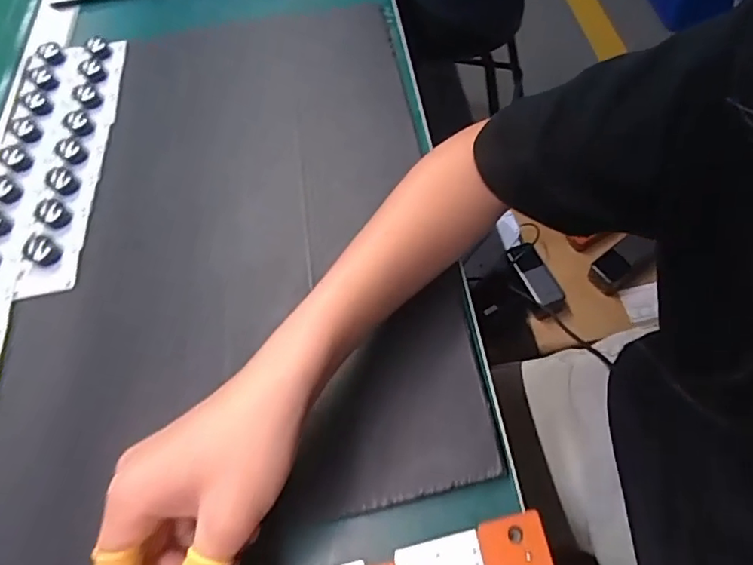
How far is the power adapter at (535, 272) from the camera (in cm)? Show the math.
Opposite edges: (516, 246), (556, 309)
True span ≈ 13.5 cm
Span in the image = √((556 - 516)² + (309 - 246)²) = 75 px
Focal length ≈ 550 px
Depth = focal length · true span / span in the image = 550 · 13.5 / 75 = 99.0 cm
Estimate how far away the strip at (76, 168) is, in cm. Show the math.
Opposite edges: (91, 40), (43, 295)
True span ≈ 22.8 cm
Span in the image = √((91 - 43)² + (295 - 40)²) = 259 px
Depth = focal length · true span / span in the image = 550 · 22.8 / 259 = 48.4 cm
